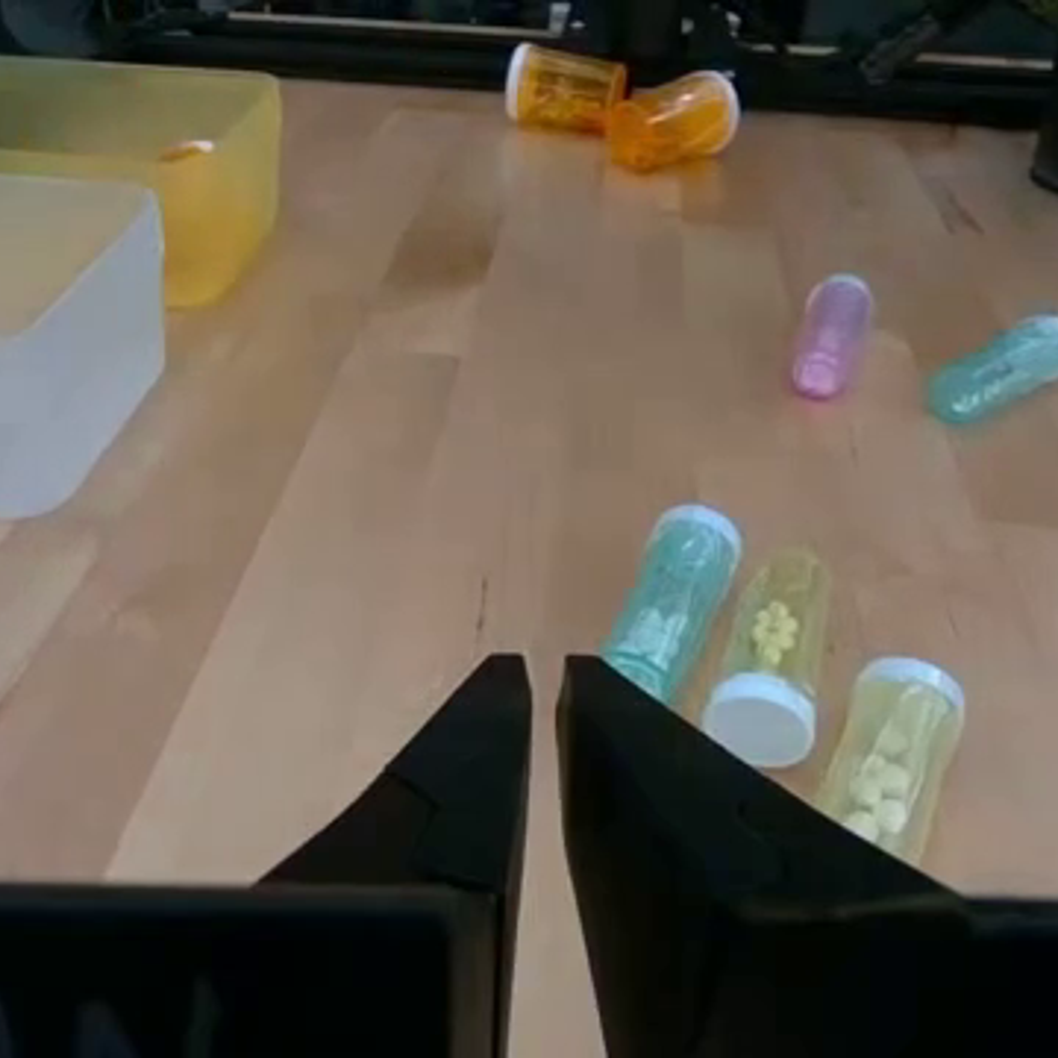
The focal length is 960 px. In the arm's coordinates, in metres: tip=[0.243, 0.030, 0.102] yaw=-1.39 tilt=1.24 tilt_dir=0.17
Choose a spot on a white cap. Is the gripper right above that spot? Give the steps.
White cap: at (756, 715)
Where the gripper would land: below the image
Error right in the image ≈ 0.070 m
Error up in the image ≈ 0.086 m
Image right, in the arm's axes = (cos(yaw), sin(yaw)) = (cos(-1.39), sin(-1.39)) = (0.180, -0.984)
Image up, in the arm's axes = (-sin(yaw), cos(yaw)) = (0.984, 0.180)
Move = error right * image right + error up * image up = 0.070 * (0.180, -0.984) + 0.086 * (0.984, 0.180) = (0.097, -0.053) m
Goal = tip + move = (0.243, 0.030) + (0.097, -0.053) = (0.340, -0.023) m
Length of the move = sqrt(0.097^2 + (-0.053)^2) = 0.111 m
Lined up (within 0.02 m)? 0.111 >= 0.02, so no
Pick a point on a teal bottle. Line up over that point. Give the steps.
Teal bottle: at (1030, 354)
Where the gripper would land: below the image
Error right in the image ≈ 0.219 m
Error up in the image ≈ 0.264 m
Image right, in the arm's axes = (cos(yaw), sin(yaw)) = (cos(-1.39), sin(-1.39)) = (0.180, -0.984)
Image up, in the arm's axes = (-sin(yaw), cos(yaw)) = (0.984, 0.180)
Move = error right * image right + error up * image up = 0.219 * (0.180, -0.984) + 0.264 * (0.984, 0.180) = (0.299, -0.168) m
Goal = tip + move = (0.243, 0.030) + (0.299, -0.168) = (0.542, -0.138) m
Length of the move = sqrt(0.299^2 + (-0.168)^2) = 0.343 m
Lined up before the move (within 0.02 m)? 0.343 >= 0.02, so no
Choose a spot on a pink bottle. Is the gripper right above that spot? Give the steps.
Pink bottle: at (836, 324)
Where the gripper would land: below the image
Error right in the image ≈ 0.149 m
Error up in the image ≈ 0.286 m
Image right, in the arm's axes = (cos(yaw), sin(yaw)) = (cos(-1.39), sin(-1.39)) = (0.180, -0.984)
Image up, in the arm's axes = (-sin(yaw), cos(yaw)) = (0.984, 0.180)
Move = error right * image right + error up * image up = 0.149 * (0.180, -0.984) + 0.286 * (0.984, 0.180) = (0.308, -0.095) m
Goal = tip + move = (0.243, 0.030) + (0.308, -0.095) = (0.551, -0.065) m
Length of the move = sqrt(0.308^2 + (-0.095)^2) = 0.322 m
Lined up (within 0.02 m)? 0.322 >= 0.02, so no
